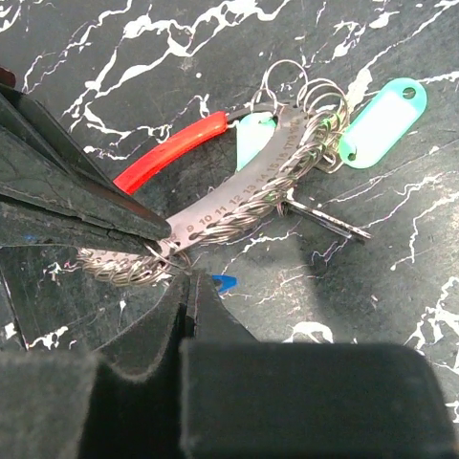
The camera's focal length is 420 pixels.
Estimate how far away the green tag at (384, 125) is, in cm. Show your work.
Actual size ≈ 2.2 cm
Edges: (365, 108), (399, 138)
Size in pixels = √((399 − 365)² + (138 − 108)²) = 45 px
Depth = focal length × actual size ÷ size in pixels = 420 × 2.2 ÷ 45 = 20.5 cm
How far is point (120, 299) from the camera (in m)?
0.273
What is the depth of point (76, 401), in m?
0.031
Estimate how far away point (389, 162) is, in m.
0.203
